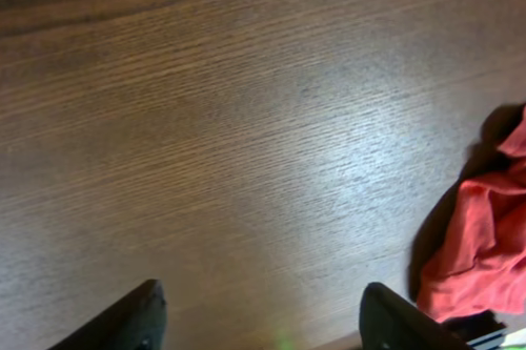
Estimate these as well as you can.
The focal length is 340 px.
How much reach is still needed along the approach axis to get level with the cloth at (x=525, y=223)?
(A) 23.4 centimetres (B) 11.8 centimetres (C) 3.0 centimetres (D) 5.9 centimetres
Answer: B
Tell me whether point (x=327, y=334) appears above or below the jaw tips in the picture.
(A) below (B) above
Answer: A
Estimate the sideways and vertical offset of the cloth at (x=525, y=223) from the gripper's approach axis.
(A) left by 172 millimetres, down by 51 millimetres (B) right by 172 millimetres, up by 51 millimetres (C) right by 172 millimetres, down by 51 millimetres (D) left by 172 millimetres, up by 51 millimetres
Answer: C
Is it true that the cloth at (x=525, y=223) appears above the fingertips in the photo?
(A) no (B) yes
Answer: B
